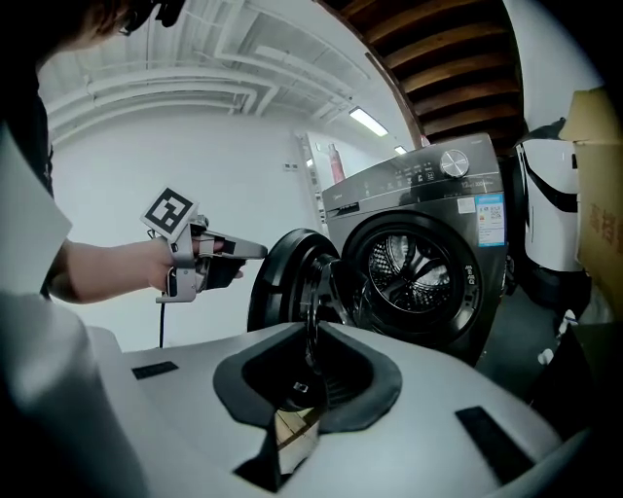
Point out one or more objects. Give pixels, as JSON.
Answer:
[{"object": "drum", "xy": [420, 271]}, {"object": "open door", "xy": [288, 282]}]

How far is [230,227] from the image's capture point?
1.245 meters

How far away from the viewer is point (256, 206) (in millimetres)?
1404

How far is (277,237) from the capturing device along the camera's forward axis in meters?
1.557

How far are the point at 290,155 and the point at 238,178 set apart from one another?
75.9 centimetres

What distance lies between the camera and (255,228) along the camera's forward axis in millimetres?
1401

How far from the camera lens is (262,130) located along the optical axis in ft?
4.587

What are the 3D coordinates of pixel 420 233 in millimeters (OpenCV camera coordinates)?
(283, -42, 337)

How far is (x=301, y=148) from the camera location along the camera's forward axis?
175.1 centimetres

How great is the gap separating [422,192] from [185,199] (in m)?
0.467

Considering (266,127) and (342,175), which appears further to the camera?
(266,127)

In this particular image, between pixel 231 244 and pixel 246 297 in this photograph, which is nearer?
pixel 231 244

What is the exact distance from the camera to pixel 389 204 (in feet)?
1.231

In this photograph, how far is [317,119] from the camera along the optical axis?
1825mm

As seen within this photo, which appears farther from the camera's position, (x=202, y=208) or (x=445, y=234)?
(x=202, y=208)

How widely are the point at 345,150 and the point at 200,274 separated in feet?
9.525

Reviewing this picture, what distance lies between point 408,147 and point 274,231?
4603 mm

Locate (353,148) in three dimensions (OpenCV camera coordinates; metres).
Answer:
(0.808, -1.997, 2.494)
